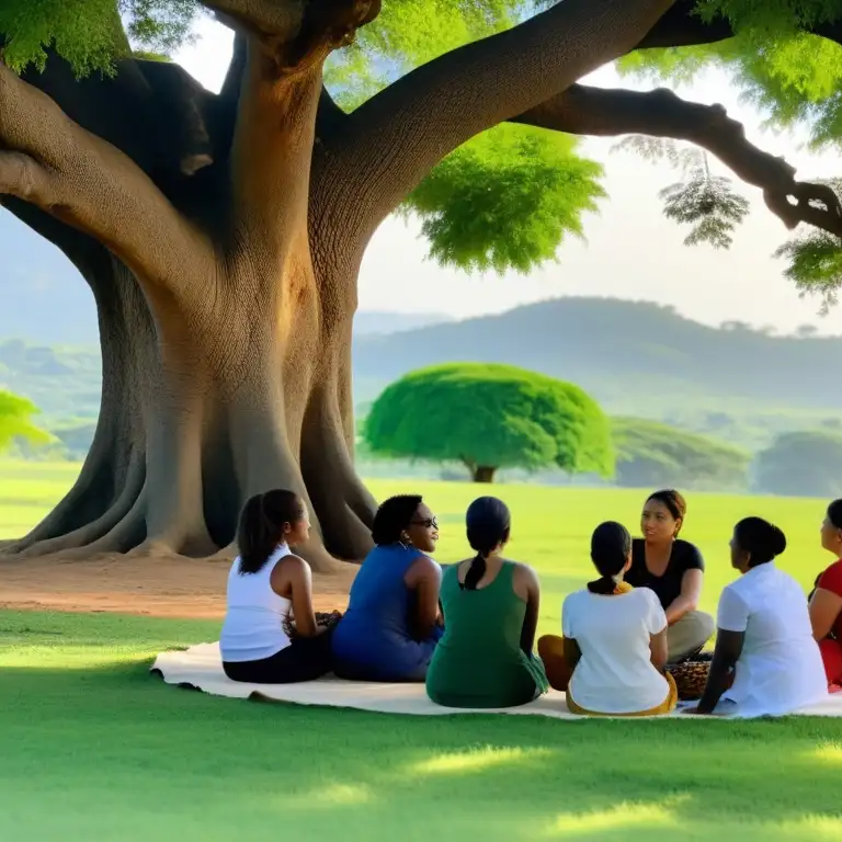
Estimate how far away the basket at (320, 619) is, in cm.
788.1
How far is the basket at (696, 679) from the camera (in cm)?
714.1
